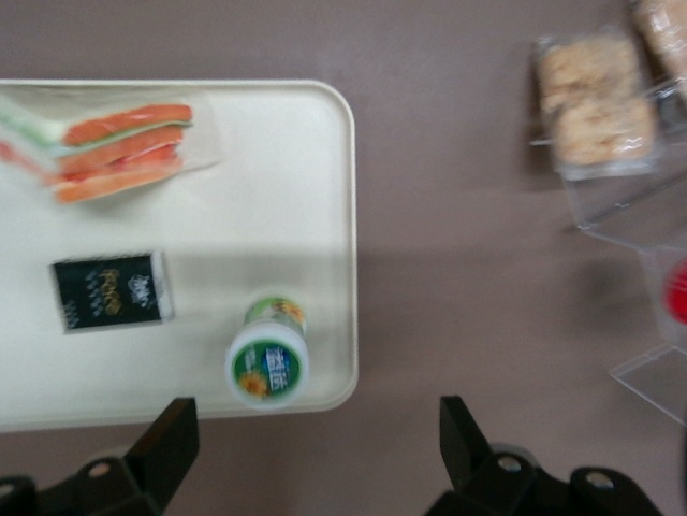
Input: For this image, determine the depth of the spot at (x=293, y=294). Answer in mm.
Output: Maybe 342 millimeters.
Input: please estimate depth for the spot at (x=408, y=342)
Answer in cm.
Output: 36.3 centimeters, roughly.
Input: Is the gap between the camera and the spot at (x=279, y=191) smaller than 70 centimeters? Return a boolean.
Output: True
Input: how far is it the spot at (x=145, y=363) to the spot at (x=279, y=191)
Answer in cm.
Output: Around 18.2 centimeters.
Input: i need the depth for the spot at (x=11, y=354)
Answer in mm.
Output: 329 millimeters from the camera.
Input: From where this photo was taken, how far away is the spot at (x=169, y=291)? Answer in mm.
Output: Depth: 331 millimeters.
